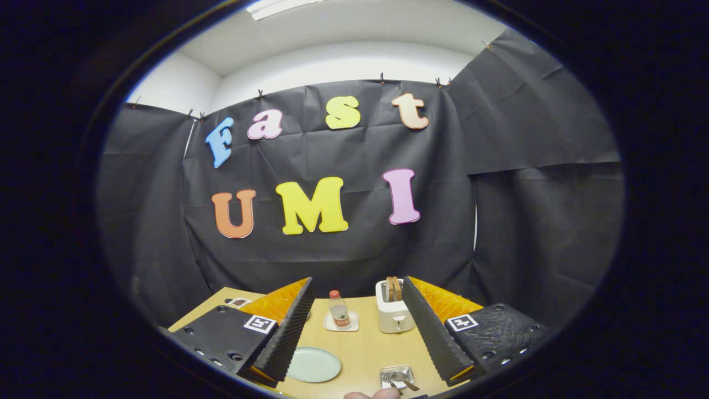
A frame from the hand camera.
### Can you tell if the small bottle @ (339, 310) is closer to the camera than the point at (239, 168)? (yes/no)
Yes

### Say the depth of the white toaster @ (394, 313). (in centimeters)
42.8

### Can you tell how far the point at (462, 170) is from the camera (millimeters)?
818

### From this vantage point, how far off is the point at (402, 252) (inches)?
34.0

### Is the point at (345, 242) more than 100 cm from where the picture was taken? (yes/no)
No

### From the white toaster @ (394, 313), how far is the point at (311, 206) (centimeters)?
64.5

